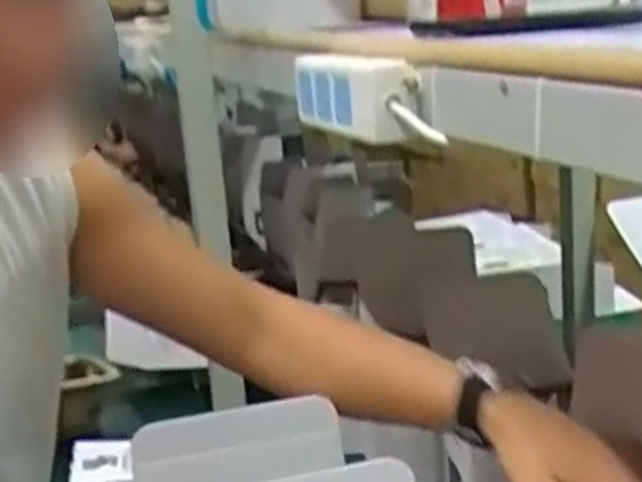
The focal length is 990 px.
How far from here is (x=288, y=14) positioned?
1.058m

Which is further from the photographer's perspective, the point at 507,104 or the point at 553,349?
the point at 553,349

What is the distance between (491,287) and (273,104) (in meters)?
1.430

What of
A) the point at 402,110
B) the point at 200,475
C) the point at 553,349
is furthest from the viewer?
the point at 553,349

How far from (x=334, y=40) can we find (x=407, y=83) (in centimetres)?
16.9

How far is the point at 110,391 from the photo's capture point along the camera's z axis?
5.110 ft

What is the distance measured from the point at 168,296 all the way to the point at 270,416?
0.208 m

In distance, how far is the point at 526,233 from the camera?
78.53 inches

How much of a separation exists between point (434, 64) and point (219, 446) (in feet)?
0.996

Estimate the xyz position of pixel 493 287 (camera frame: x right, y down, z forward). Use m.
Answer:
(0.196, 0.052, 1.114)

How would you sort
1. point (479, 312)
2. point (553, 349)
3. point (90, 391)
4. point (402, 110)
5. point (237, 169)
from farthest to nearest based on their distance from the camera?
point (237, 169), point (90, 391), point (479, 312), point (553, 349), point (402, 110)

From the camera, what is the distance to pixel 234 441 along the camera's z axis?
693 millimetres

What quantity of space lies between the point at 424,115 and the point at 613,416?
427mm

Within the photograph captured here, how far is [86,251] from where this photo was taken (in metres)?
0.787

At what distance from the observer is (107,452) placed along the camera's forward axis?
1276mm

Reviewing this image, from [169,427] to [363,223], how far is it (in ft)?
2.778

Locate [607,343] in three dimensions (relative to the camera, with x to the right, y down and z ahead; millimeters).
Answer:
(264, 95, 900)

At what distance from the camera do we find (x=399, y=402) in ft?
2.552

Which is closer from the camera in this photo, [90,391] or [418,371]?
[418,371]

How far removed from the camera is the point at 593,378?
90.0 cm

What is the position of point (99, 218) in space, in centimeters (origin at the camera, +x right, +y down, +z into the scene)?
(-16.5, -1.7, 75.3)

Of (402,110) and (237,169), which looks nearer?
(402,110)

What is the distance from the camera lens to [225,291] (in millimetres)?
875
